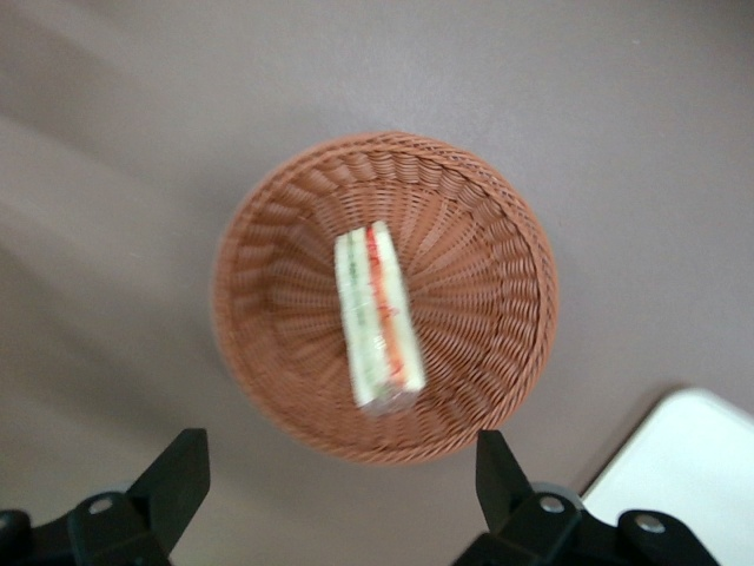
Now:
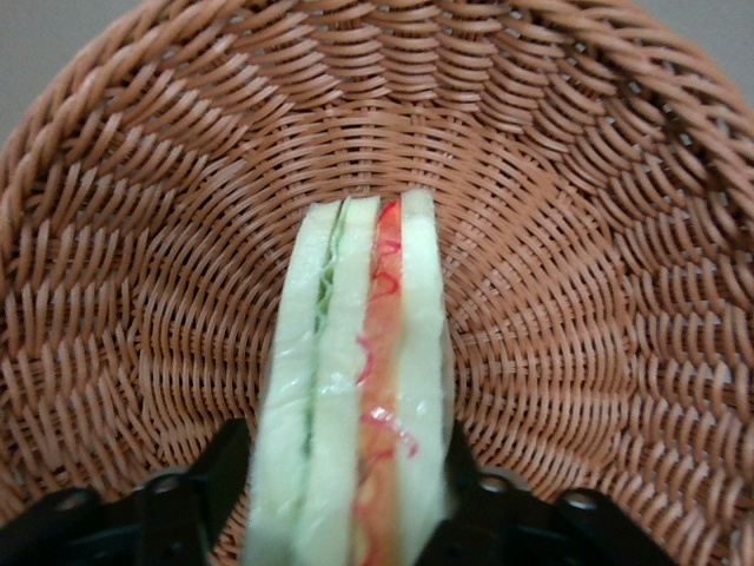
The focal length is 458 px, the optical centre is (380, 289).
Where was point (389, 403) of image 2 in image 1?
[385, 301]
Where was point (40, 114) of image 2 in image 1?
[230, 232]
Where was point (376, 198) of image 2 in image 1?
[363, 228]
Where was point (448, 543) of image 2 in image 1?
on the gripper
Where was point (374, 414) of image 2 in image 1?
[381, 305]
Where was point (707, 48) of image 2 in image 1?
[492, 120]
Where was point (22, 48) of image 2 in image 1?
[193, 199]
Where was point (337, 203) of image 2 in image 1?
[347, 234]
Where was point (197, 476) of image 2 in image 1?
on the gripper
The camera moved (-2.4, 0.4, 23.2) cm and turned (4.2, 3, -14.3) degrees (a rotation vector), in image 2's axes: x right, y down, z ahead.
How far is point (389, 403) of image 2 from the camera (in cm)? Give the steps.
Same point in image 1: (385, 301)
Lens distortion: small
With the camera's turn undone = (385, 301) rotated by (-4.2, -3, 14.3) degrees = (354, 332)
Parallax in y = 332 − 403 = -71 px
Pixels from centre = 332 − 289 = 43 px
Depth = (focal length × move down − pixels from centre × move ahead) / parallax = (458 × 0.4 − 43 × 23.2) / (-71) = (183.2 − 997.6) / (-71) = -814.4 / (-71) = 11.5 cm
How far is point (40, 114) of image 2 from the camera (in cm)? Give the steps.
Same point in image 1: (230, 232)
Lens distortion: small
With the camera's turn undone = (230, 232) rotated by (-4.2, -3, 14.3) degrees = (220, 226)
Parallax in x = 220 − 40 = 180 px
Pixels from centre = 220 − 380 = -160 px
Depth = (focal length × move right − pixels from centre × move ahead) / parallax = (458 × (-2.4) − (-160) × 23.2) / 180 = (-1099.2 − (-3712)) / 180 = 2612.8 / 180 = 14.5 cm
